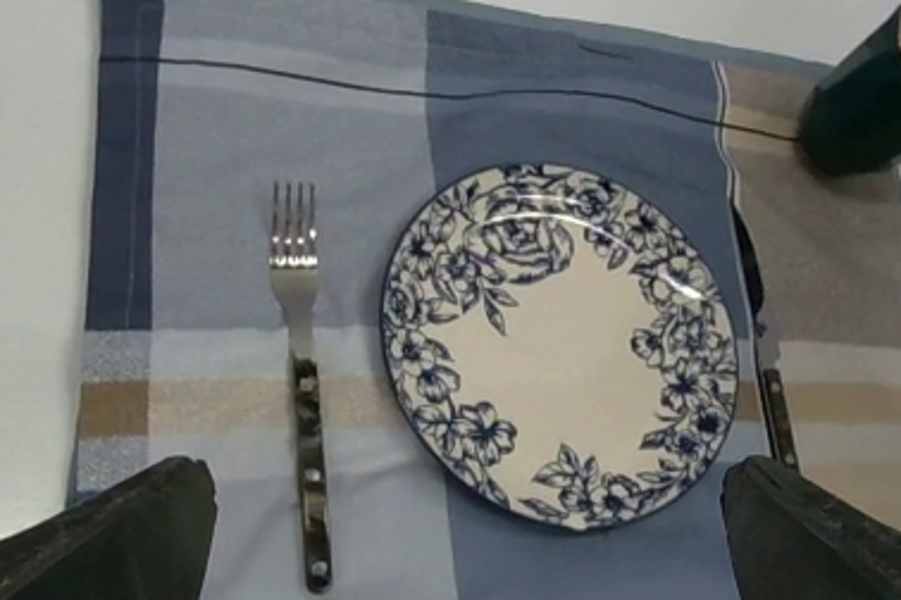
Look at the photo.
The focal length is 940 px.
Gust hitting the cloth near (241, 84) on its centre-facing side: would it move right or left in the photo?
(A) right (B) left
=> B
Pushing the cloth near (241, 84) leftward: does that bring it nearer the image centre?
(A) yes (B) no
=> B
